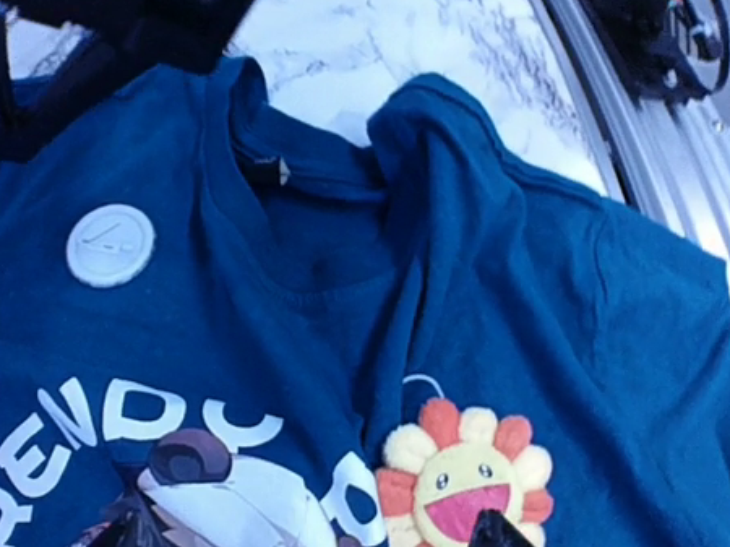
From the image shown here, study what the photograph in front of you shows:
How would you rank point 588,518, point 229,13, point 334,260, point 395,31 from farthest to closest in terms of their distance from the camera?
point 395,31, point 334,260, point 588,518, point 229,13

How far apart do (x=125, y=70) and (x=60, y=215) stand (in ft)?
0.462

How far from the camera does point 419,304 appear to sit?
0.693 ft

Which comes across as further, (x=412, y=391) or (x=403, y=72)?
(x=403, y=72)

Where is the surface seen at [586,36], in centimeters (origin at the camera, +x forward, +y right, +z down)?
(36.5, 16.8, -17.3)

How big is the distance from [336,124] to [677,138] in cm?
22.5

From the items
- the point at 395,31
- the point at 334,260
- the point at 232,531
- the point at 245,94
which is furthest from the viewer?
the point at 395,31

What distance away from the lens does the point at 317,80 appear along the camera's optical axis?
0.290m

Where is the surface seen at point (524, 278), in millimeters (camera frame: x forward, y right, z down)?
(226, 67, 2)

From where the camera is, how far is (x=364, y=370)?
8.11 inches

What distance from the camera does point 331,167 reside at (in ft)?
0.790

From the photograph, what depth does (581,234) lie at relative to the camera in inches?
9.60

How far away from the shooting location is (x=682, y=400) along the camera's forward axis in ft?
0.699

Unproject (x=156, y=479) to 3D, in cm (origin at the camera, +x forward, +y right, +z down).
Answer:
(15.9, -6.5, 6.6)

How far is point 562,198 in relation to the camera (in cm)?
25.4

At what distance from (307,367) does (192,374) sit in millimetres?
49

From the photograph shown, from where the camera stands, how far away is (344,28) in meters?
0.316

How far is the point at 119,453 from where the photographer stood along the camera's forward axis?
16.3 cm

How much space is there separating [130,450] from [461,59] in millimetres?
271

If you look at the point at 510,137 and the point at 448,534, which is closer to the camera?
the point at 448,534

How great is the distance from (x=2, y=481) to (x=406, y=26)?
0.325 meters

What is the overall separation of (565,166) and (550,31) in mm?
181

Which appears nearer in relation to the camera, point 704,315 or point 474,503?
point 474,503
